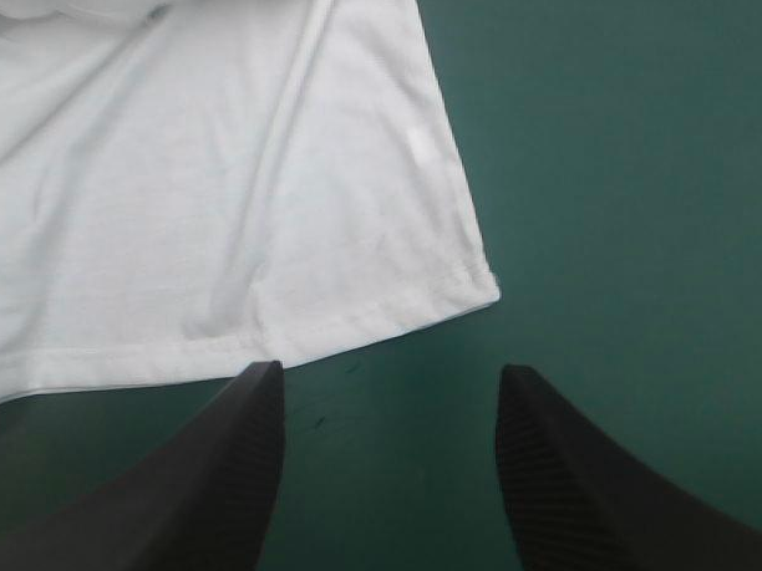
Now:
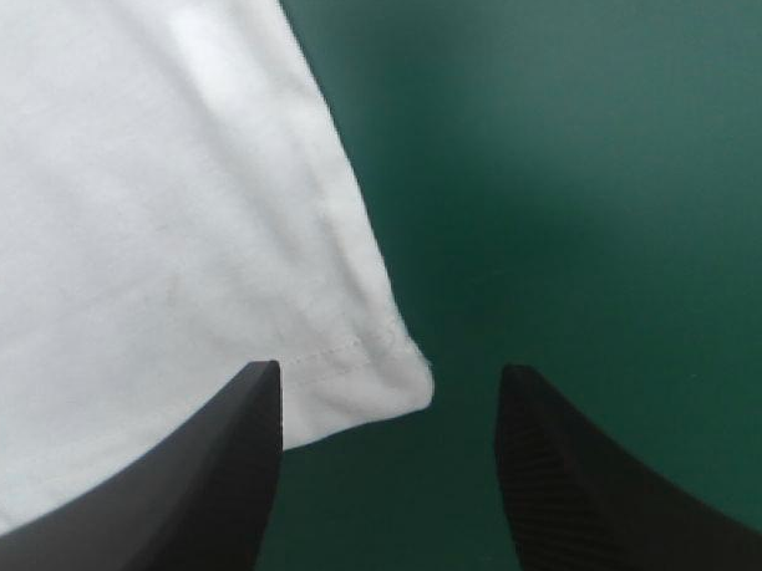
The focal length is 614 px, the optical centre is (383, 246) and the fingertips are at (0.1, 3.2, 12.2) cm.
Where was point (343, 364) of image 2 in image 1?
[458, 280]
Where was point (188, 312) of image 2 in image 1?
[386, 254]
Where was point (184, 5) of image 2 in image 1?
[413, 126]
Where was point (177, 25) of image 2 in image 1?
[409, 133]
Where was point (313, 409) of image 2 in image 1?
[440, 304]
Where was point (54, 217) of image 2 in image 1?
[336, 204]
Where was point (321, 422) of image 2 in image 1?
[445, 310]
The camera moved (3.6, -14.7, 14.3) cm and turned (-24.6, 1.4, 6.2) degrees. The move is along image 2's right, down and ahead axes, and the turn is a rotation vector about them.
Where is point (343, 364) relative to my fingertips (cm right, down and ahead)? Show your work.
In image 1: (458, 280)
Lens distortion: small
Corrected for the turn = (458, 280) rotated by (24.6, -1.4, -6.2) degrees = (436, -3)
Shift in y = -3 - 364 = -367 px
Pixels from centre = -3 - 246 = -249 px
Depth = (focal length × move down - pixels from centre × move ahead) / shift = (614 × (-14.7) - (-249) × 14.3) / (-367) = (-9025.8 - (-3560.7)) / (-367) = -5465.1 / (-367) = 14.9 cm
Right of the camera = (x - centre x) × depth / focal length = (343 - 383) × 14.9 / 614 = -1.0 cm
Down from the camera = (y - centre y) × depth / focal length = (364 - 246) × 14.9 / 614 = 2.9 cm
From the fingertips = (right, down, depth) - fingertips = (-1.0, 2.9, 14.9) - (0.1, 3.2, 12.2) = (-1.1, -0.3, 2.7) cm
Between the fingers? no
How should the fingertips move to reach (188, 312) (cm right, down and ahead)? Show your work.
In image 1: (386, 254)
Lens distortion: small
Corrected for the turn = (386, 254) rotated by (24.6, -1.4, -6.2) degrees = (356, -25)
Shift in y = -25 - 312 = -337 px
Pixels from centre = -25 - 246 = -271 px
Depth = (focal length × move down - pixels from centre × move ahead) / shift = (614 × (-14.7) - (-271) × 14.3) / (-337) = (-9025.8 - (-3875.3)) / (-337) = -5150.5 / (-337) = 15.3 cm
Right of the camera = (x - centre x) × depth / focal length = (188 - 383) × 15.3 / 614 = -4.9 cm
Down from the camera = (y - centre y) × depth / focal length = (312 - 246) × 15.3 / 614 = 1.6 cm
From the fingertips = (right, down, depth) - fingertips = (-4.9, 1.6, 15.3) - (0.1, 3.2, 12.2) = (-5.0, -1.6, 3.1) cm
Between the fingers? no
